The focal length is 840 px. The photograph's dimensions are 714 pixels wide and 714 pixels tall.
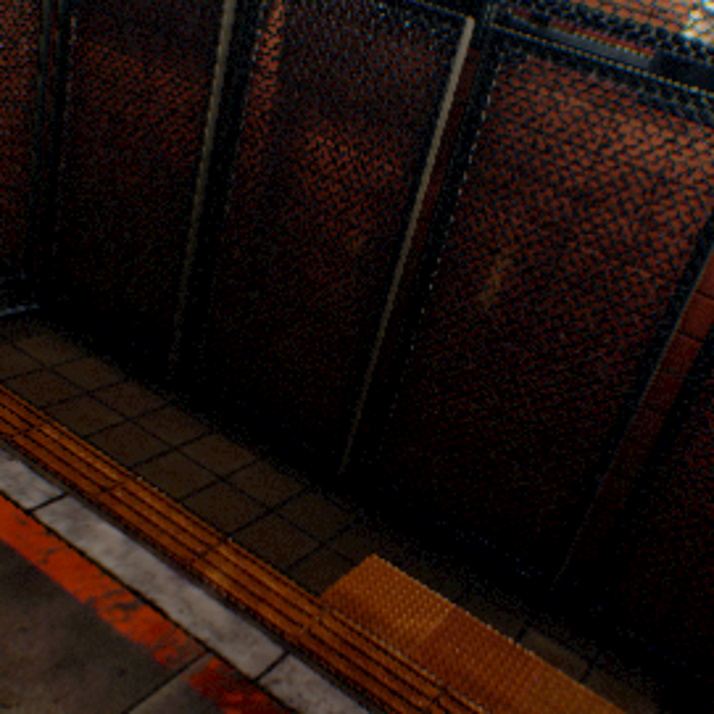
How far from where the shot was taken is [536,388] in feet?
12.5

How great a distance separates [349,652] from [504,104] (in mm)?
2531

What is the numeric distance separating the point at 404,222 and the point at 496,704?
2.20m

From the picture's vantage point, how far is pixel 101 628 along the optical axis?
3378 mm

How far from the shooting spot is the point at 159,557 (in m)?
3.82

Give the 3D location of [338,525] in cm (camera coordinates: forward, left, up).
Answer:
(437, 9, -90)

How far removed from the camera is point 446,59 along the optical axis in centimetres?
372

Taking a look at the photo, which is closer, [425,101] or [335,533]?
[425,101]

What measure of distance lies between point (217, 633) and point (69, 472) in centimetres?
125

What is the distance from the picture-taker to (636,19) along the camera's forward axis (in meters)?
3.51

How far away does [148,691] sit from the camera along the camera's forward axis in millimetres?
3153

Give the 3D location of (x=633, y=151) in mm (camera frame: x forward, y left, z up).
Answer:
(3620, -1176, 855)

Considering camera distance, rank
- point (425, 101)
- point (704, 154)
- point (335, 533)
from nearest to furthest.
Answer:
1. point (704, 154)
2. point (425, 101)
3. point (335, 533)

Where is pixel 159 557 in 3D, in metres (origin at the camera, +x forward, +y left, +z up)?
(3.82, 0.90, -0.93)

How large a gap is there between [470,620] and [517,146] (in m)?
2.22

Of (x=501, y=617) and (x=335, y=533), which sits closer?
(x=501, y=617)

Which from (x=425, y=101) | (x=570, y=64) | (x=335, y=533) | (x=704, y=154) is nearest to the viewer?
(x=704, y=154)

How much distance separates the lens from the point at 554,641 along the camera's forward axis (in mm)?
3962

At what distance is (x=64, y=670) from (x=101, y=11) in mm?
3745

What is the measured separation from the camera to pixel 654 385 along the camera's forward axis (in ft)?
12.4

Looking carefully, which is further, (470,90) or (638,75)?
(470,90)

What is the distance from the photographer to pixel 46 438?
4.42 meters

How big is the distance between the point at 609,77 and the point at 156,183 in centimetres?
283
